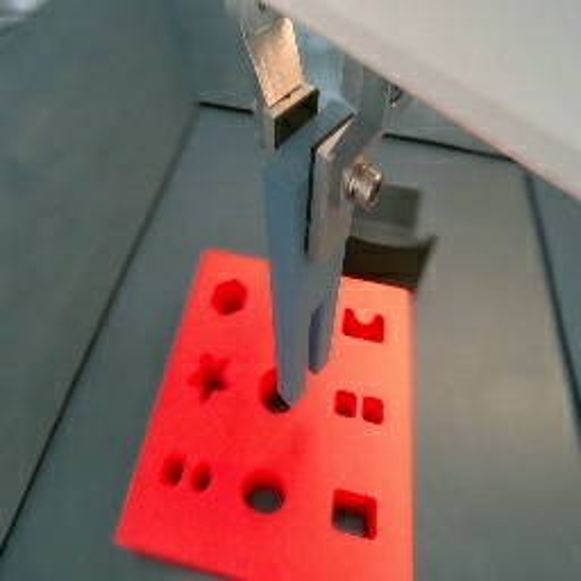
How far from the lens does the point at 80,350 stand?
389 millimetres

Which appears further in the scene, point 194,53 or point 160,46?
point 194,53

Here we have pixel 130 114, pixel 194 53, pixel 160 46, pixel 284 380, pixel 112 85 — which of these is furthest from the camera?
pixel 194 53

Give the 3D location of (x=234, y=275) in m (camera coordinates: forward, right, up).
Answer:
(0.389, -0.053, 0.014)

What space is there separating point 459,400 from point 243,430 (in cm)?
23.2

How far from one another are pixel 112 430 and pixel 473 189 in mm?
531

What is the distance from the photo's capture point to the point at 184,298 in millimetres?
434

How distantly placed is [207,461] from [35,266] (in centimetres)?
23.1

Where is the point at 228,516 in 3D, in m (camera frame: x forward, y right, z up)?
(0.283, -0.044, -0.134)

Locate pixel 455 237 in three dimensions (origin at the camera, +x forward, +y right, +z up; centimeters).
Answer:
(48.0, 23.2, 5.7)

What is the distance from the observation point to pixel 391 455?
0.30m

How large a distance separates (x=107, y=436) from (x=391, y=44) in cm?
38.0

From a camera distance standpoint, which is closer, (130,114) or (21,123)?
(21,123)

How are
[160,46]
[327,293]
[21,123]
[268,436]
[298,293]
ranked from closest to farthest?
[298,293]
[327,293]
[268,436]
[21,123]
[160,46]

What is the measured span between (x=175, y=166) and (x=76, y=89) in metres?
0.17

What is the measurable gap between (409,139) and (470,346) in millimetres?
286

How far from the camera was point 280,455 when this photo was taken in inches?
11.99

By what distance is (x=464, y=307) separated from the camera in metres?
0.43

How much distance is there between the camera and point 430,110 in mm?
549

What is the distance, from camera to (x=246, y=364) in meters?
0.34

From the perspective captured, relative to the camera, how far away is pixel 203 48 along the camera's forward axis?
62.7cm

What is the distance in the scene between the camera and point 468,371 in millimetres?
393

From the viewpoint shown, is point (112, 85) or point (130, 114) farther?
point (130, 114)
